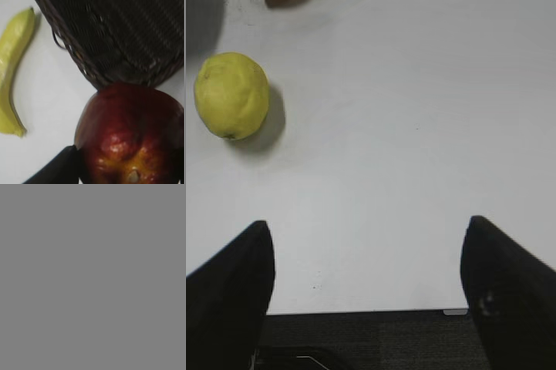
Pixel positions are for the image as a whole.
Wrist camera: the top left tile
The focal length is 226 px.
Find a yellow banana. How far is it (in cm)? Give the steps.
Position in the image: (4, 82)
Edge pixels: (2, 133), (12, 18)
Size in the image = sqrt((12 - 2)^2 + (133 - 18)^2) = 115 px
True size: about 16.9 cm
Depth = focal length * true size / size in the image = 226 * 16.9 / 115 = 33.2 cm
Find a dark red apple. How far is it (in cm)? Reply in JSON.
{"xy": [131, 145], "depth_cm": 10.5}
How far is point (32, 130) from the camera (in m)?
0.35
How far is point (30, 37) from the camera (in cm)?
34.8
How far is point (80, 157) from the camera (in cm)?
11.7
